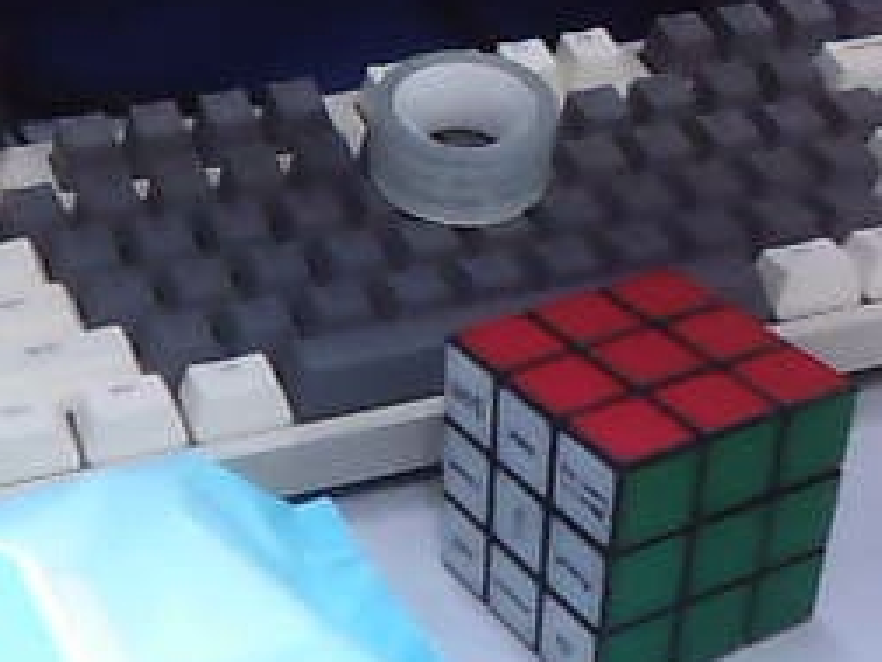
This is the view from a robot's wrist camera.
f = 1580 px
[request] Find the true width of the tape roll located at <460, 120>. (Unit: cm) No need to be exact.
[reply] About 5 cm, judging by the image.
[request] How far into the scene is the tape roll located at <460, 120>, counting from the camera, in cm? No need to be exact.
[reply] Around 41 cm.
